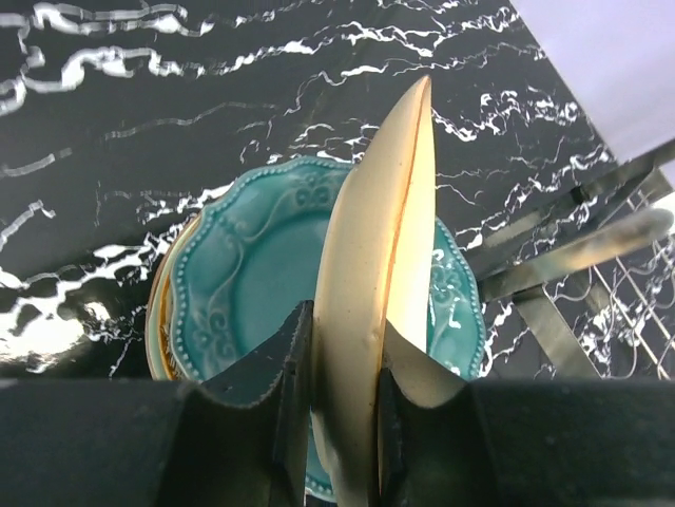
real distance point (x=643, y=56) to point (x=64, y=298) (meters): 0.661
lens-to-point (x=64, y=298) distance (meters): 0.228
estimated depth of point (x=380, y=316) (meters): 0.101
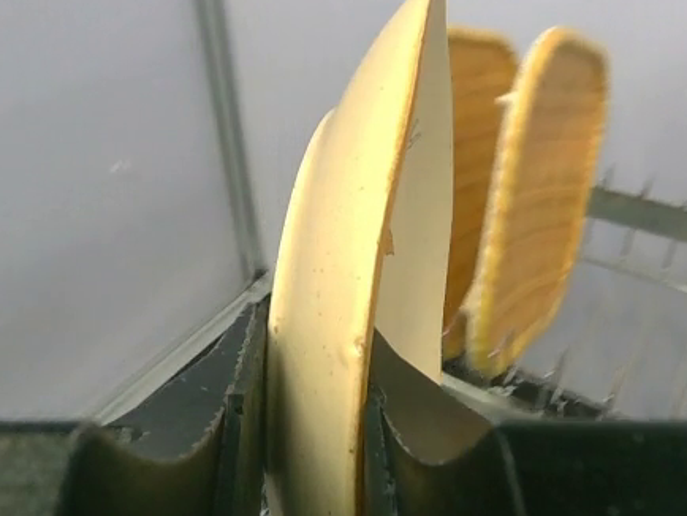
real distance point (x=197, y=26) to point (x=38, y=5) (meters): 0.218
lens-to-point (x=38, y=5) distance (meters): 0.609
estimated depth of point (x=374, y=387) (meters): 0.094
